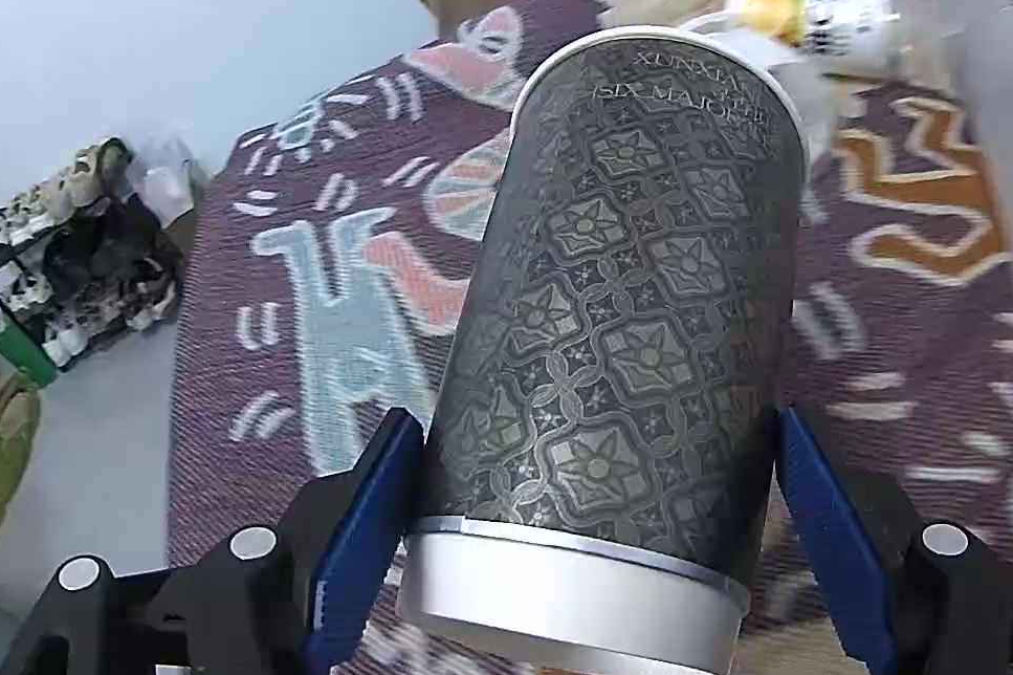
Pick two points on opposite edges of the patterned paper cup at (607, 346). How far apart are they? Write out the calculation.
Physical size: about 5.6 cm
Edge pixels: (461, 319), (777, 379)
Size in pixels = sqrt((777 - 461)^2 + (379 - 319)^2) = 322 px
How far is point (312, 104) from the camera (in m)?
0.458
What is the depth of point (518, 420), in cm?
9.5
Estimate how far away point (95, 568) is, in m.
0.060
